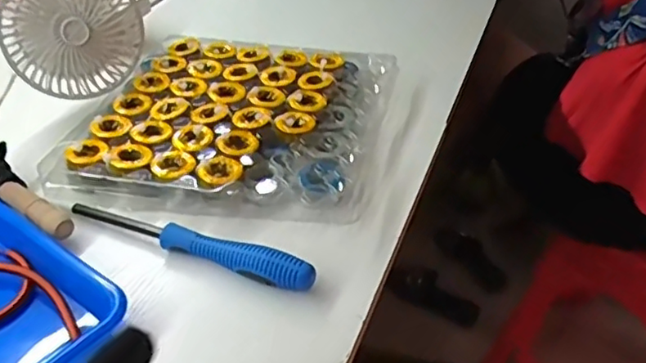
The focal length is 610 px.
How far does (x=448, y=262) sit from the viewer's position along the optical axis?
146.8 centimetres

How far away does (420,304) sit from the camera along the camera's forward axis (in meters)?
1.410

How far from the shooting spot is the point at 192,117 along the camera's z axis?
0.625m

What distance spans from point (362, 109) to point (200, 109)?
0.561 feet

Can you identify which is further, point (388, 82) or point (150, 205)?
point (388, 82)

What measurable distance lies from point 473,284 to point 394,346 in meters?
0.255

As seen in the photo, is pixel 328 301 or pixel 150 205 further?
pixel 150 205

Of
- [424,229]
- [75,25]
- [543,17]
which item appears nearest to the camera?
[75,25]

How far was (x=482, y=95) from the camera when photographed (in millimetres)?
1290

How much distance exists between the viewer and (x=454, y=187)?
152.1 cm

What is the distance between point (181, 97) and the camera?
65.3 centimetres

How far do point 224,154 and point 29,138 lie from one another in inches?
9.57

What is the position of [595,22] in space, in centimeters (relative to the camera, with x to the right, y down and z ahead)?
(40.1, -23.4, 89.5)

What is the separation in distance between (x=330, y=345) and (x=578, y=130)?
0.645 metres

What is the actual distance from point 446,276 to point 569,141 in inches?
23.39

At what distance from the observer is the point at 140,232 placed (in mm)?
538

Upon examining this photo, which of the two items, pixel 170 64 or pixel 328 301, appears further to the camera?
pixel 170 64

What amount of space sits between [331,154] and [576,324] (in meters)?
1.005

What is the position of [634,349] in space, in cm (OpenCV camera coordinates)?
(68.3, 36.8, 133.5)

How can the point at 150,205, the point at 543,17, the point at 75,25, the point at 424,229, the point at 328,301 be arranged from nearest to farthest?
the point at 328,301, the point at 150,205, the point at 75,25, the point at 543,17, the point at 424,229

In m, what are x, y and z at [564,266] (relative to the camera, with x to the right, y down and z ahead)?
(0.394, 0.139, 0.995)

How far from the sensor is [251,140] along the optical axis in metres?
0.592

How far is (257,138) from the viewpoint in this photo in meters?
0.598
